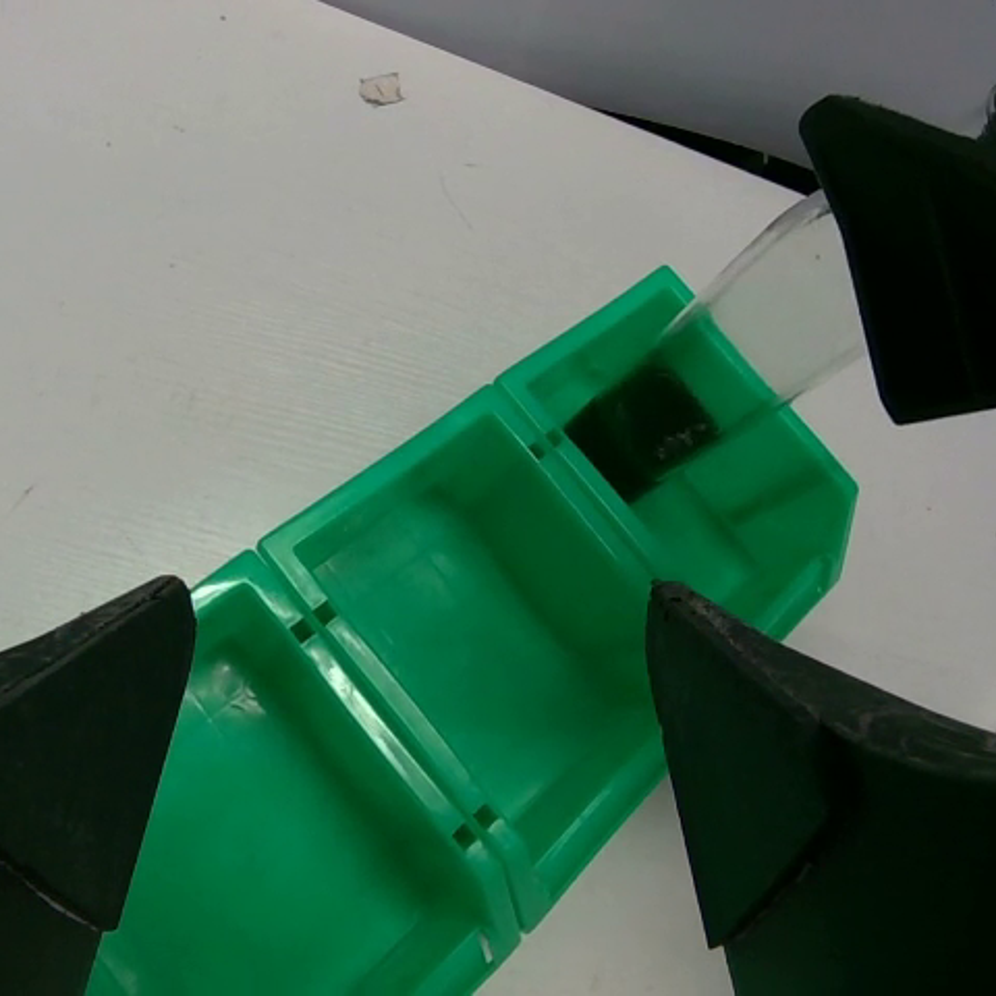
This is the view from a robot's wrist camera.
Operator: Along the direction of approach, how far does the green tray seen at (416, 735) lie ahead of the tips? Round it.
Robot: Something like 3 cm.
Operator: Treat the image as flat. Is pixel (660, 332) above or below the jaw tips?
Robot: In the image, pixel (660, 332) is above the jaw tips.
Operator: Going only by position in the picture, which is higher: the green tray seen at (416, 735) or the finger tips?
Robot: The finger tips are higher in the picture.
